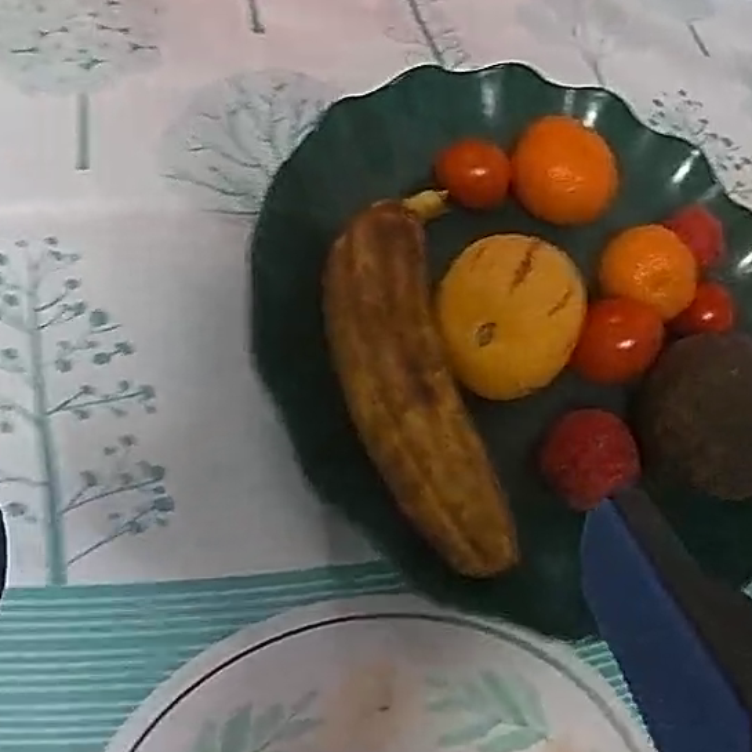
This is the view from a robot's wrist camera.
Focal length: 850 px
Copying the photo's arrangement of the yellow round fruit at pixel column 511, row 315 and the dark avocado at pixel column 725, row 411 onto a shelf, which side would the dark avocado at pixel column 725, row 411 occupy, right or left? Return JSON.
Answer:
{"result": "right"}
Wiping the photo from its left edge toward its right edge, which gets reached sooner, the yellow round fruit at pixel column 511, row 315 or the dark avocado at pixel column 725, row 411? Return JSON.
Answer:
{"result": "the yellow round fruit"}
